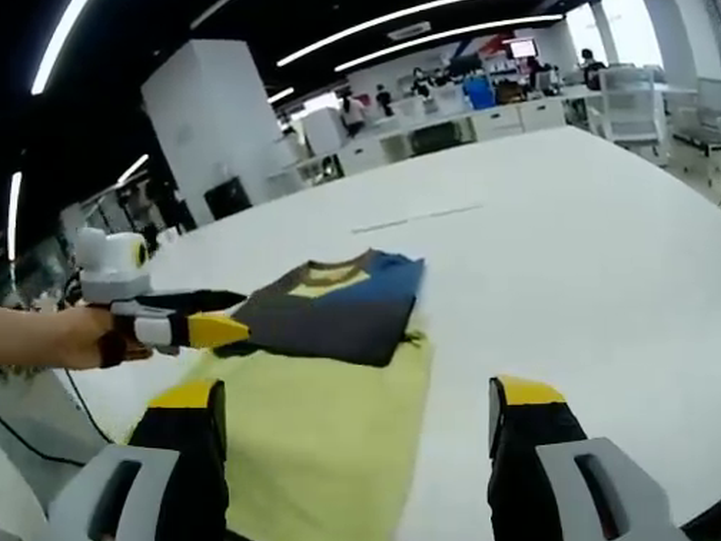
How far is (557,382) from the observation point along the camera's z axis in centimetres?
20.1

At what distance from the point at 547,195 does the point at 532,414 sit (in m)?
0.527

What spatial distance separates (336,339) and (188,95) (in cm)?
335.2

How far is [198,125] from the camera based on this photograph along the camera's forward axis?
258.5 cm

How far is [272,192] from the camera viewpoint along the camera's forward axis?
3.135m

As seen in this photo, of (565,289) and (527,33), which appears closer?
(565,289)

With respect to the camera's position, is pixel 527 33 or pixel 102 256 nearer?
pixel 102 256

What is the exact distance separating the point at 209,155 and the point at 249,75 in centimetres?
119.2

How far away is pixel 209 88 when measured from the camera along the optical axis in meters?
2.387

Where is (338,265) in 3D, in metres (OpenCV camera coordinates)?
(-0.038, -0.009, 0.523)

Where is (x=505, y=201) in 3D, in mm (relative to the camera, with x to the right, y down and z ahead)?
(278, -129, 521)

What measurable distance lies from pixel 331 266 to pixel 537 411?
0.459m

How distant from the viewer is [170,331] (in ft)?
0.686

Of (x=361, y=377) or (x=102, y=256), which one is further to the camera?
(x=361, y=377)

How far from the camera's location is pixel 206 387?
9.7 cm

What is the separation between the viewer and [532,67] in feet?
10.611

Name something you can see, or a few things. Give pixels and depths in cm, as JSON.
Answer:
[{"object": "template", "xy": [334, 325], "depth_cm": 37.3}, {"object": "big white round table", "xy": [591, 236], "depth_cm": 32.9}]

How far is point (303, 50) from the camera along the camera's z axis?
164.15 inches
